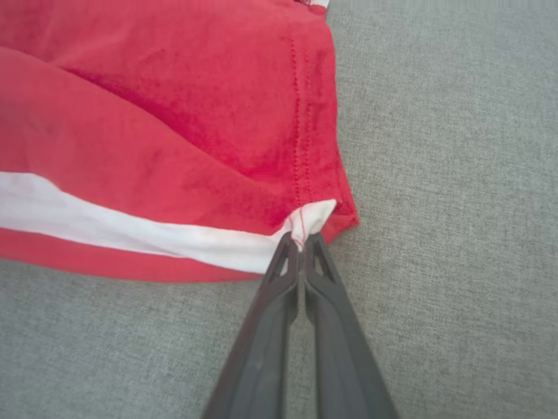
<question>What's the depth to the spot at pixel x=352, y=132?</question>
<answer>14.3 centimeters</answer>
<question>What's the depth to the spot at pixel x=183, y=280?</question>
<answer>12.4 centimeters</answer>
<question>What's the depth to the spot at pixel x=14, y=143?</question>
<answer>13.5 centimeters</answer>
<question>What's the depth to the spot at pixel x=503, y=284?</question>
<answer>10.5 centimeters</answer>
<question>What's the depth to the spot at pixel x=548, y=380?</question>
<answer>9.0 centimeters</answer>
